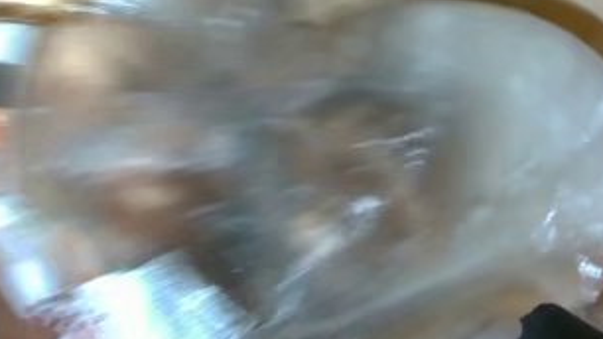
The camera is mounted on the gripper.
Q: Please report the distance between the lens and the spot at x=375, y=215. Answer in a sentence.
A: I'd estimate 12.6 cm.
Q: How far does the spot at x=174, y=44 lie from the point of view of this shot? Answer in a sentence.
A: I'd estimate 13.0 cm.
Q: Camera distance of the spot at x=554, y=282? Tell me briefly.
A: Roughly 13.6 cm.
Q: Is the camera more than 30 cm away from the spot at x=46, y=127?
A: no
